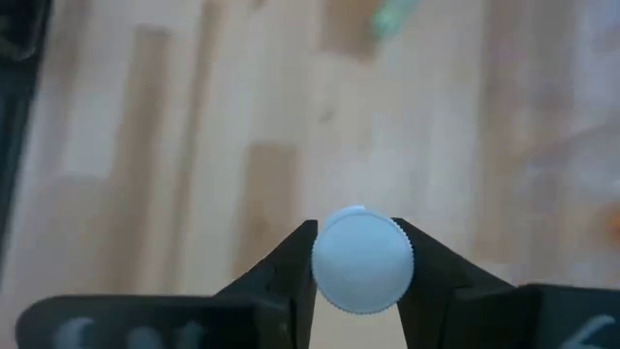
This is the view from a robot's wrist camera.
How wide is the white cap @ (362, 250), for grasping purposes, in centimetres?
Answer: 2.5 cm.
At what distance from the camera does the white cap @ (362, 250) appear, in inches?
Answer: 3.2 in.
